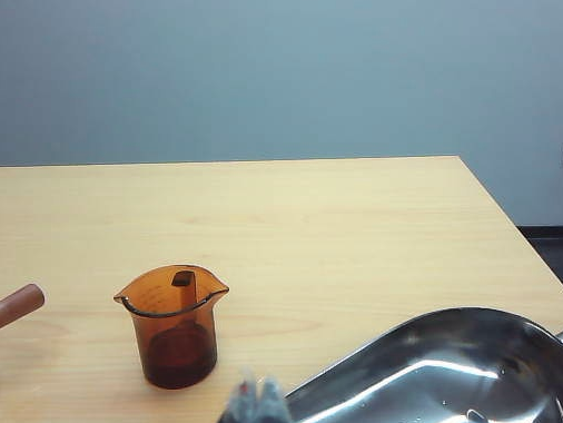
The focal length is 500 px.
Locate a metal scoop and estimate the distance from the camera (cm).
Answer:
(456, 385), 28.9 cm

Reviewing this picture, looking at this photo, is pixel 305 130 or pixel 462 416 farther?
pixel 305 130

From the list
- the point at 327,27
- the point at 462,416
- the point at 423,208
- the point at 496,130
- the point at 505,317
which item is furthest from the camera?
the point at 496,130

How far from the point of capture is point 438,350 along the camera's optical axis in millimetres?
304

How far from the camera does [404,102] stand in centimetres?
181.6

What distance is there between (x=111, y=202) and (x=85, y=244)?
0.103 metres

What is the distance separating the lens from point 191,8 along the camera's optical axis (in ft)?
5.504

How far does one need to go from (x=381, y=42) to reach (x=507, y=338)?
62.55 inches

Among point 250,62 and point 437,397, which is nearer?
point 437,397

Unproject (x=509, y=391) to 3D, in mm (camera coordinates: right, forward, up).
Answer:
(124, 275, -98)

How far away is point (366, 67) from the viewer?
175.8cm

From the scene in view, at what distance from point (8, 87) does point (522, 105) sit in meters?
1.842

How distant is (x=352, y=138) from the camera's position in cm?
187.4

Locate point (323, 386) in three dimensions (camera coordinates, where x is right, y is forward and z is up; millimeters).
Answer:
(24, 296, -101)

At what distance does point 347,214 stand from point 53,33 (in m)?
1.558

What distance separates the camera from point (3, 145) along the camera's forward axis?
1.920 meters

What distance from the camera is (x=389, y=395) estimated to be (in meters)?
0.290

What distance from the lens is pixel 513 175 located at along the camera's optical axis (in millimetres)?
1933
